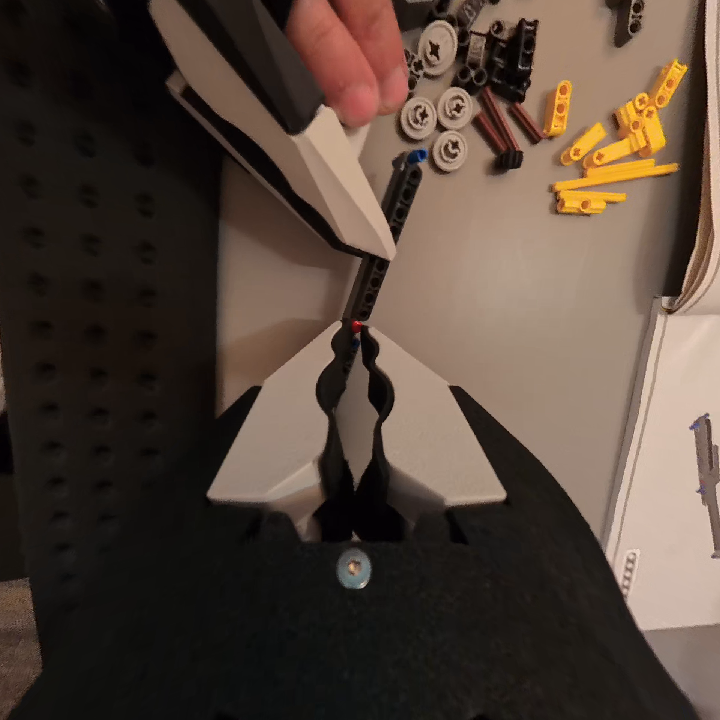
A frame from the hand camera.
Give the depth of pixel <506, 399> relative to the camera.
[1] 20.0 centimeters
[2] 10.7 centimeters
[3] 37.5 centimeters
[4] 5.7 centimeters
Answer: [1] 20.0 centimeters
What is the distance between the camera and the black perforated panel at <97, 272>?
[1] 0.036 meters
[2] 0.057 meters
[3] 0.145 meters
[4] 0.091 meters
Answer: [3] 0.145 meters
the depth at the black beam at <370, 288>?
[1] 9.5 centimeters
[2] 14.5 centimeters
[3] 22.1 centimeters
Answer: [2] 14.5 centimeters
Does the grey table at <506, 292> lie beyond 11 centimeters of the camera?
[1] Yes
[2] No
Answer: [1] Yes
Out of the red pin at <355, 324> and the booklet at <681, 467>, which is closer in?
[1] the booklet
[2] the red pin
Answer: [2] the red pin
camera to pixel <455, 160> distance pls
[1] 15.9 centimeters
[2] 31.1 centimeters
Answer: [1] 15.9 centimeters
